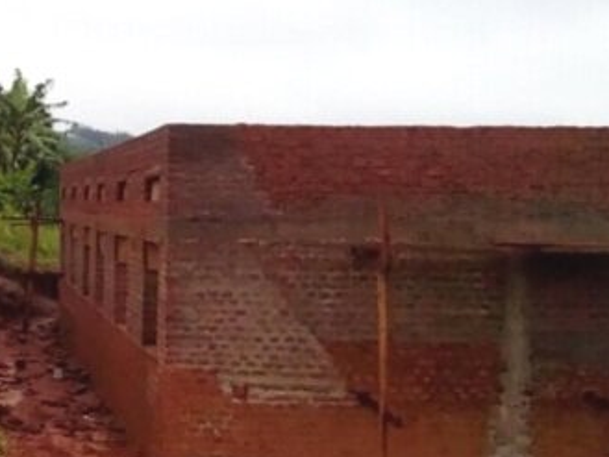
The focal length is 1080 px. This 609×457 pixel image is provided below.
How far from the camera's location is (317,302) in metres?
10.6

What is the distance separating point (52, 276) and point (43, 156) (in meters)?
9.34

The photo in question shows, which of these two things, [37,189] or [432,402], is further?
[37,189]

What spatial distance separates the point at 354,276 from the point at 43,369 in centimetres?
820

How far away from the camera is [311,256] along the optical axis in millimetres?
10555

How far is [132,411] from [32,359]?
5862 mm

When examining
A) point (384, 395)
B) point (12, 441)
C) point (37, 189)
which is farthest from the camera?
point (37, 189)

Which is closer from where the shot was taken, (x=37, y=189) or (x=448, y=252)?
(x=448, y=252)

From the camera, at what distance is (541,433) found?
10.9m

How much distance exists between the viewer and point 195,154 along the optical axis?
1044 centimetres

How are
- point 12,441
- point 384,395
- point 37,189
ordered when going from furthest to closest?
point 37,189 > point 12,441 > point 384,395

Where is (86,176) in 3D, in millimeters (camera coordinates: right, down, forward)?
(-3620, -870, 17682)

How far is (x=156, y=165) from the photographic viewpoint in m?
11.3

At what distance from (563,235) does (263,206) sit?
285cm

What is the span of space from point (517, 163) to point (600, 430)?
8.89 ft

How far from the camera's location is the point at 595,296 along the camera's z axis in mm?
10947

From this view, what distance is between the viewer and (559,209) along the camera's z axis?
10.8 m

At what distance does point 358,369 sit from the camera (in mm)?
10654

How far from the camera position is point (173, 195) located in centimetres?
1043

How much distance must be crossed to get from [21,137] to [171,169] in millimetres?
23622

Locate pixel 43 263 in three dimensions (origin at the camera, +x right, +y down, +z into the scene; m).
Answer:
(-6.20, 0.83, 25.14)

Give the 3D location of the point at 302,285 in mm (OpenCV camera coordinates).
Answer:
(-33, 558, 10558)
